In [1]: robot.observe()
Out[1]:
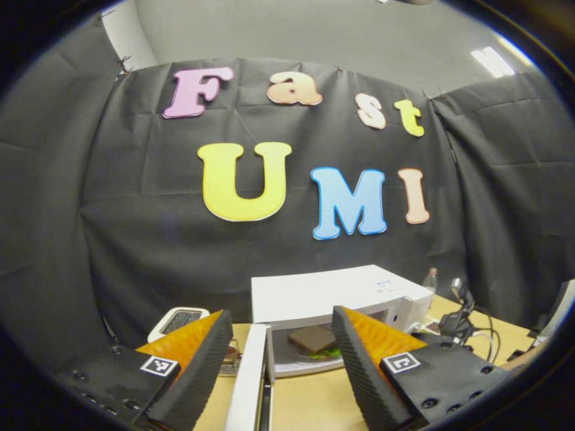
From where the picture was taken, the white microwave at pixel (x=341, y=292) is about 18.7 inches away.
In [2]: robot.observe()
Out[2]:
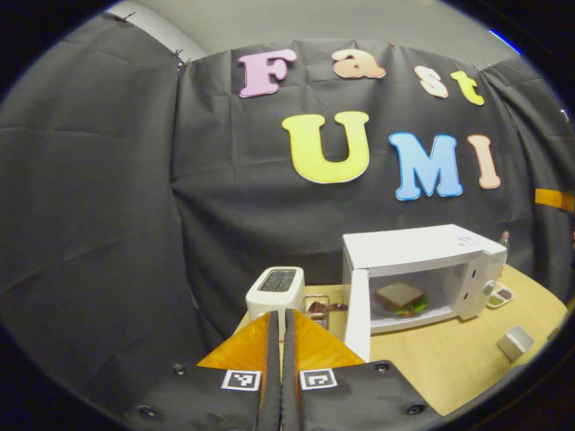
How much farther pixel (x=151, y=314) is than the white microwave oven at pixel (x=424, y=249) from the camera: 4.5 inches.
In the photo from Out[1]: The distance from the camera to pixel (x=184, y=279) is 25.8 inches.
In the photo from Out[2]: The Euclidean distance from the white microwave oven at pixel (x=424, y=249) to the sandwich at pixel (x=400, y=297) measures 8.0 inches.
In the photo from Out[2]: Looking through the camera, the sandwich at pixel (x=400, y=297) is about 20.7 inches away.
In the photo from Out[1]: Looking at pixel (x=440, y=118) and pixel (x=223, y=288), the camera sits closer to pixel (x=223, y=288).
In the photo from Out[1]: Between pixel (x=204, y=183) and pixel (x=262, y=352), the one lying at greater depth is pixel (x=204, y=183).
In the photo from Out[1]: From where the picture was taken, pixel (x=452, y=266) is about 36.7 inches away.
